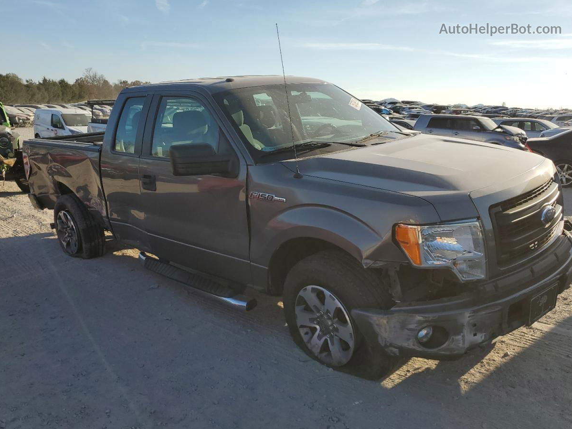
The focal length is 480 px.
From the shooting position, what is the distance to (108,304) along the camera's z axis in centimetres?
469

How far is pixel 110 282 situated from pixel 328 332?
117 inches

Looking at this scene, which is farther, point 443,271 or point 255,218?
point 255,218

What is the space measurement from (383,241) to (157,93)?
8.86ft

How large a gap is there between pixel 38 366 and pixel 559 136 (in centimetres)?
1110

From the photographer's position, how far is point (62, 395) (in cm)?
325

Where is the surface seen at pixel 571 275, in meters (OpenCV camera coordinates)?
(1.97, 0.42, 3.27)

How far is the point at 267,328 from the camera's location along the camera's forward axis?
410 centimetres

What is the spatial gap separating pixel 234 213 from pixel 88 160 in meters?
2.44

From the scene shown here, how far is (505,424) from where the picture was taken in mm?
2791

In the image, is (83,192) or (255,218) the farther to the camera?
(83,192)

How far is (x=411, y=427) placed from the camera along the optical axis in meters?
2.82

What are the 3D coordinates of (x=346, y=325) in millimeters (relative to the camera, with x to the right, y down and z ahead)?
(398, 729, 3139)

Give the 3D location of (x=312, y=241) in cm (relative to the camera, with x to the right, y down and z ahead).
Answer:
(18, 19, 333)

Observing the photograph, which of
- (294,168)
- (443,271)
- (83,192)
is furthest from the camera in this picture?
(83,192)

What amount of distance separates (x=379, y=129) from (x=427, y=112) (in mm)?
35468

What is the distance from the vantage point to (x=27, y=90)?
59365 mm

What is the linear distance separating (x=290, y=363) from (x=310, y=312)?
1.56 ft

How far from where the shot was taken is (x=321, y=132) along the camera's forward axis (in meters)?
3.94

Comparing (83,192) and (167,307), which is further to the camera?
(83,192)

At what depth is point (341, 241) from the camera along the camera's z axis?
2975 millimetres

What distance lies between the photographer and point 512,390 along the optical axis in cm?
310

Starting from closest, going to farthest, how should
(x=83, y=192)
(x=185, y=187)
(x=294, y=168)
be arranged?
(x=294, y=168), (x=185, y=187), (x=83, y=192)
